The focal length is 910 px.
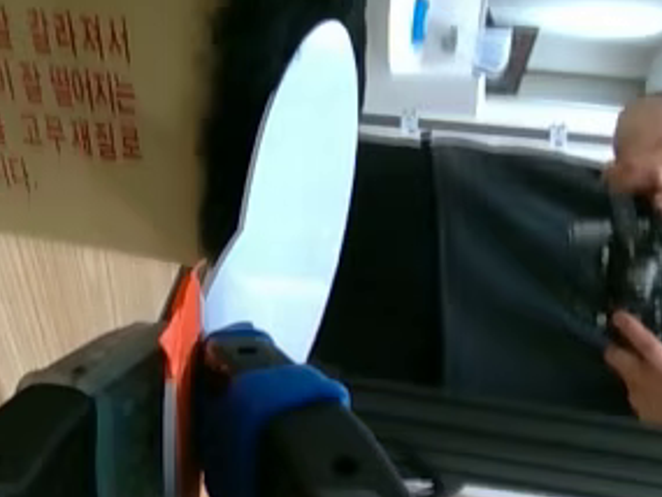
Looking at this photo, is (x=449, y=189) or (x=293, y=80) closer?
(x=293, y=80)

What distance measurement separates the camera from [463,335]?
3.355 feet

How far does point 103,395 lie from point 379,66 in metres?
2.30

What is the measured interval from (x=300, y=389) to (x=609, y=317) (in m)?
0.90

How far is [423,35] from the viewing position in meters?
2.57

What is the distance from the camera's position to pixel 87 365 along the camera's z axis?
9.6 centimetres

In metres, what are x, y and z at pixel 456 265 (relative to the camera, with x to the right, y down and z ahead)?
(0.140, 0.022, 1.038)

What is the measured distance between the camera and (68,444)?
82 millimetres

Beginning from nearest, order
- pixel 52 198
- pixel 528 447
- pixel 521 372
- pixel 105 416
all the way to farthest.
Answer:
pixel 105 416 < pixel 52 198 < pixel 528 447 < pixel 521 372

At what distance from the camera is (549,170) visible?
1077 millimetres

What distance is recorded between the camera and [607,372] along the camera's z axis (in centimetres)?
99.1

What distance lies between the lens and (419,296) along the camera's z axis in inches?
41.22

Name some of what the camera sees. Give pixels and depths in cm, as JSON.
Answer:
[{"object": "white disc", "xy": [286, 191], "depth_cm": 14.9}]

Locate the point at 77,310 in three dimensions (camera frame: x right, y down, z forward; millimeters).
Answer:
(-101, 25, 356)

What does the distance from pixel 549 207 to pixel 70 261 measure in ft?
2.56

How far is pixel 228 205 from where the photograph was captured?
15.3 centimetres

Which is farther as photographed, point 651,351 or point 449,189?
point 449,189
